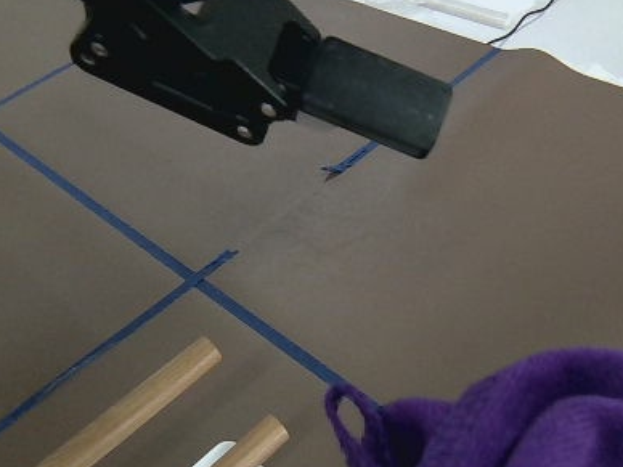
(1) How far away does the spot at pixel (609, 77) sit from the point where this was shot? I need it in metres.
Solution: 0.867
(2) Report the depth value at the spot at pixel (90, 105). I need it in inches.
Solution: 32.0
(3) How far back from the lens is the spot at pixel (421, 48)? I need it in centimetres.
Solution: 78.0
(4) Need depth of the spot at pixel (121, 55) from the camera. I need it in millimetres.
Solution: 253
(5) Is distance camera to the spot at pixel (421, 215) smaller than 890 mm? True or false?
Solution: True
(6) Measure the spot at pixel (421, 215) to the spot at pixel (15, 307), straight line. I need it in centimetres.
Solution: 33.2
